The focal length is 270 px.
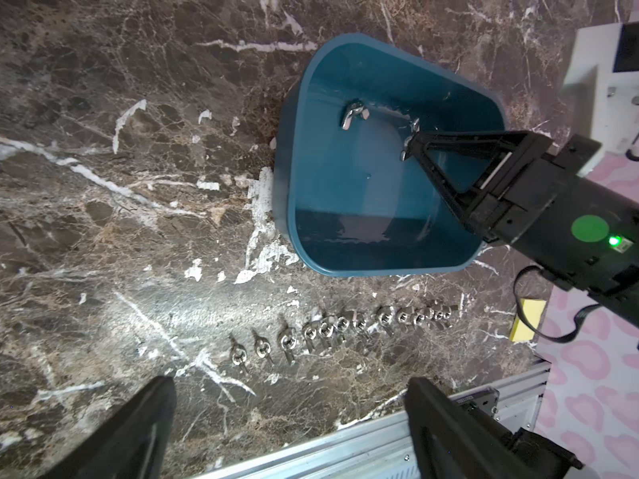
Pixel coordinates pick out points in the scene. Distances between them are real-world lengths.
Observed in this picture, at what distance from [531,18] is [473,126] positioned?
0.704ft

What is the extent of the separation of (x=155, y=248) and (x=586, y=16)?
26.39 inches

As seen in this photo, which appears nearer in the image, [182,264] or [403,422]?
[182,264]

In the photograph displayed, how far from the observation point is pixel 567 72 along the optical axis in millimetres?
196

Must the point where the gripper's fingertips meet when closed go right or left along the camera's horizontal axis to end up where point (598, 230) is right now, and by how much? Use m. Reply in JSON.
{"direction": "right", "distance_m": 0.170}

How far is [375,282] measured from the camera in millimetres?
332

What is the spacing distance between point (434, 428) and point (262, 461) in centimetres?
29.3

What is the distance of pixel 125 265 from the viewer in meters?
0.192

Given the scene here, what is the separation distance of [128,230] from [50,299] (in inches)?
2.72

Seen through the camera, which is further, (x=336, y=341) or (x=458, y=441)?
(x=336, y=341)

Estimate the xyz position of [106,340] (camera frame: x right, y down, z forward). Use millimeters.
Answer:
(-169, 75, 194)

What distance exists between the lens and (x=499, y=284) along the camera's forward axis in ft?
1.573

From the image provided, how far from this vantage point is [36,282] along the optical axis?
16.5 cm

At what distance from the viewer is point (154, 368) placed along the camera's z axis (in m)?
0.216

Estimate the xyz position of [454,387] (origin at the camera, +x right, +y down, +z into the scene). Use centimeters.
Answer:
(21.9, 23.0, 47.2)

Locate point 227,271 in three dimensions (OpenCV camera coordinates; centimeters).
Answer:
(-8.4, 2.7, 23.5)

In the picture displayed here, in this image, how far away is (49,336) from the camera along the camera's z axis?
174 mm

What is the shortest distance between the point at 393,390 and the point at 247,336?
0.803 feet

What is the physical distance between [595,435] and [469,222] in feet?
2.345

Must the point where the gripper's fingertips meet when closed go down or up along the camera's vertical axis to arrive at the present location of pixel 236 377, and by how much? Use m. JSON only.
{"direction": "down", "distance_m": 0.079}

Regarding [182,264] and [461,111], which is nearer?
[182,264]

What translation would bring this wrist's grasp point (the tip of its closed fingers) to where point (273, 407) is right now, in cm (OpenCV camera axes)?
(-4.0, 12.2, 19.5)

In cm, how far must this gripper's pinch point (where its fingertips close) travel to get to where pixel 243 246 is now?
16.2

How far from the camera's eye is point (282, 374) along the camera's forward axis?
0.287 m

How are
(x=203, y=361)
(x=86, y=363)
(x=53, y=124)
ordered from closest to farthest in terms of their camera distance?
(x=53, y=124) → (x=86, y=363) → (x=203, y=361)

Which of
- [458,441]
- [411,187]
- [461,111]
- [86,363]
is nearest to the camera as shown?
[458,441]

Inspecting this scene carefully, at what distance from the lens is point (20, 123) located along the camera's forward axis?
5.80 inches
